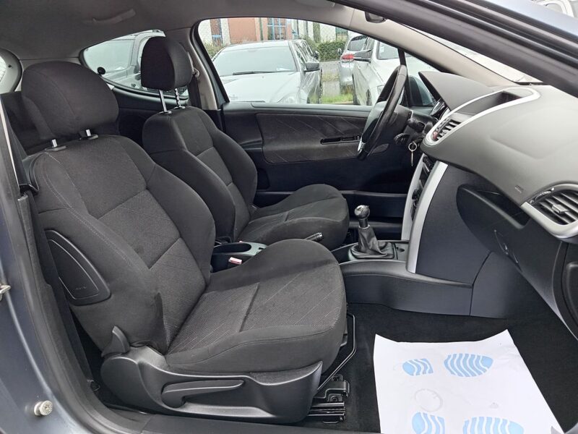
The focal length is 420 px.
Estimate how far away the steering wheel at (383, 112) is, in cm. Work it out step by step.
Opposite edges: (405, 66), (359, 159)
True size ≈ 41.7 cm
Size in pixels = √((405 − 359)² + (159 − 66)²) = 104 px
Depth = focal length × true size / size in pixels = 420 × 41.7 / 104 = 168.4 cm
